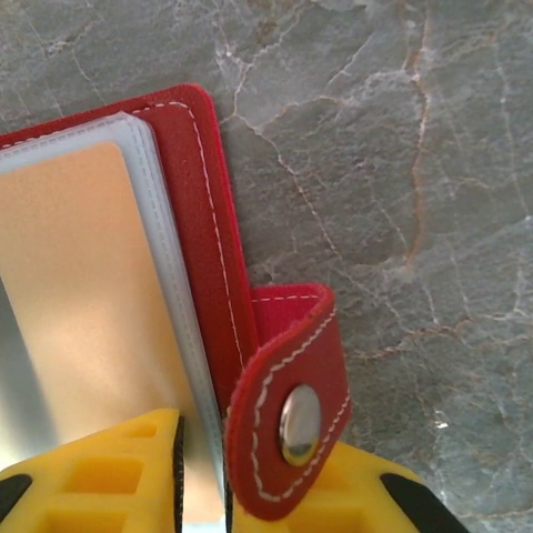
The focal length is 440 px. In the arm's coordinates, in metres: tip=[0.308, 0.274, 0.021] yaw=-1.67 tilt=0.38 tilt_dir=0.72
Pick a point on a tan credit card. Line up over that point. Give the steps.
Tan credit card: at (36, 255)
Going straight down, the gripper lands at: (206, 426)
Offset right in the picture ≈ -0.035 m
Offset up in the picture ≈ 0.037 m
Picture right, in the arm's axes = (cos(yaw), sin(yaw)) = (cos(-1.67), sin(-1.67)) = (-0.099, -0.995)
Picture up, in the arm's axes = (-sin(yaw), cos(yaw)) = (0.995, -0.099)
Move = offset right × picture right + offset up × picture up = -0.035 × (-0.099, -0.995) + 0.037 × (0.995, -0.099) = (0.040, 0.031) m
New position = tip + move = (0.308, 0.274) + (0.040, 0.031) = (0.348, 0.305) m
Length of the move = √(0.040² + 0.031²) = 0.051 m
Lined up to begin with (within 0.02 m)? 0.051 ≥ 0.02, so no
